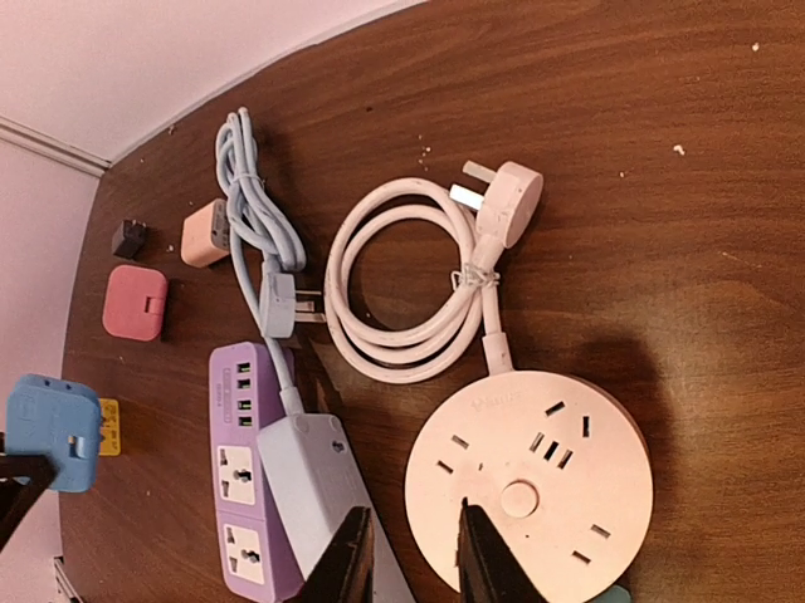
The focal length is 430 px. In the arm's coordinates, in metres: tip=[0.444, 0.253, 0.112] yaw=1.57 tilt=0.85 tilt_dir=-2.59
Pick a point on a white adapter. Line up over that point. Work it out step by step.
White adapter: at (311, 470)
Spot straight below the gripper: (507, 484)
Offset right in the picture ~ -0.090 m
Offset up in the picture ~ 0.002 m
Picture right, in the arm's axes = (cos(yaw), sin(yaw)) = (cos(1.57), sin(1.57)) = (0.001, 1.000)
Picture up, in the arm's axes = (-sin(yaw), cos(yaw)) = (-1.000, 0.001)
Move = offset right * picture right + offset up * picture up = -0.090 * (0.001, 1.000) + 0.002 * (-1.000, 0.001) = (-0.002, -0.090) m
New position = tip + move = (0.444, 0.253) + (-0.002, -0.090) = (0.442, 0.163) m
Distance to move = sqrt((-0.002)**2 + (-0.090)**2) = 0.090 m
Lined up already (within 0.02 m)? 0.090 >= 0.02, so no
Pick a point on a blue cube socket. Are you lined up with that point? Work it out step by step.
Blue cube socket: at (54, 420)
Spot straight below the gripper: (507, 484)
Offset right in the picture ~ -0.197 m
Offset up in the picture ~ 0.014 m
Picture right, in the arm's axes = (cos(yaw), sin(yaw)) = (cos(1.57), sin(1.57)) = (0.001, 1.000)
Picture up, in the arm's axes = (-sin(yaw), cos(yaw)) = (-1.000, 0.001)
Move = offset right * picture right + offset up * picture up = -0.197 * (0.001, 1.000) + 0.014 * (-1.000, 0.001) = (-0.014, -0.197) m
New position = tip + move = (0.444, 0.253) + (-0.014, -0.197) = (0.430, 0.056) m
Distance to move = sqrt((-0.014)**2 + (-0.197)**2) = 0.197 m
Lined up (within 0.02 m)? 0.197 >= 0.02, so no
